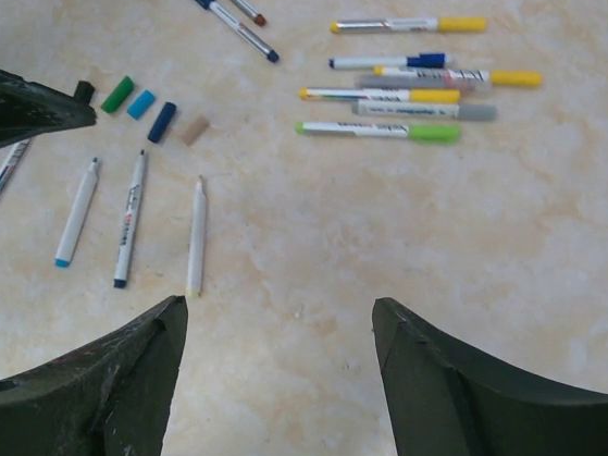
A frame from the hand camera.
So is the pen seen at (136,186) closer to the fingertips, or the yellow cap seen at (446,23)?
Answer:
The pen
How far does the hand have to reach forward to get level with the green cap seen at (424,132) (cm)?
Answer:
22.9 centimetres
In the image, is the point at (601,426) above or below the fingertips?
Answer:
Below
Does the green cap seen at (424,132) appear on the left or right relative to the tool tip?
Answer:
Right
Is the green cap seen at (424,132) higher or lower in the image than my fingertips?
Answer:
Higher
